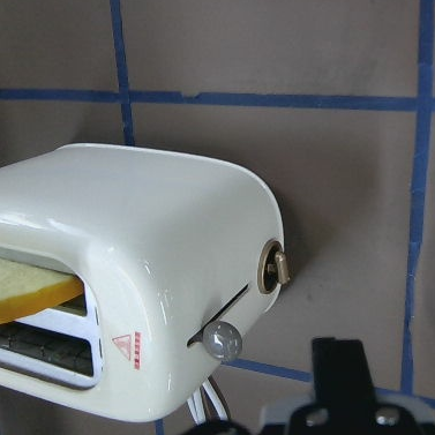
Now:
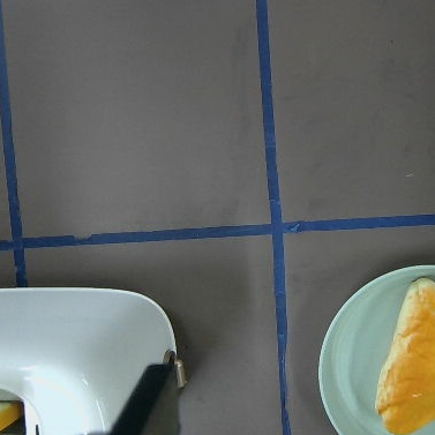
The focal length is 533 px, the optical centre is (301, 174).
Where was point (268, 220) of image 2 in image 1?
[413, 92]
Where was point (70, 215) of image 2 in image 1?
[176, 66]
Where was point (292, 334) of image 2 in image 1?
[428, 243]
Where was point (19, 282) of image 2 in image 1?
[126, 139]
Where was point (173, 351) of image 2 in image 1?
[278, 241]
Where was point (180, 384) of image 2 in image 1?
[282, 281]
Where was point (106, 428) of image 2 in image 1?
[168, 326]
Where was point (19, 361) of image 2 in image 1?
[78, 231]
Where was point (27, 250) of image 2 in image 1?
[133, 105]
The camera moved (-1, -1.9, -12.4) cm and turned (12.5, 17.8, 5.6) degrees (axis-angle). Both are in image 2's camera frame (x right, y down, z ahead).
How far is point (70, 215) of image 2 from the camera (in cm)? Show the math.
In image 1: (176, 66)
Lens distortion: small
Without the rotation = (176, 66) rotated by (-12.5, -17.8, -5.6) degrees = (-21, 201)
Disparity in x = -21 − 70 = -91 px
Pixels from centre = -21 − 301 = -322 px
Depth = (focal length × move right − pixels from centre × move ahead) ÷ disparity = (533 × (-1) − (-322) × (-12.4)) ÷ (-91) = (-533 − 3992.8) ÷ (-91) = -4525.8 ÷ (-91) = 49.7 cm
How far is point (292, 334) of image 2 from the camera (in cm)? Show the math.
In image 1: (428, 243)
Lens distortion: small
Without the rotation = (428, 243) rotated by (-12.5, -17.8, -5.6) degrees = (274, 359)
Disparity in y = 359 − 334 = 25 px
Pixels from centre = 359 − 174 = 185 px
Depth = (focal length × move down − pixels from centre × move ahead) ÷ disparity = (533 × (-1.9) − 185 × (-12.4)) ÷ 25 = (-1012.7 − (-2294)) ÷ 25 = 1281.3 ÷ 25 = 51.3 cm
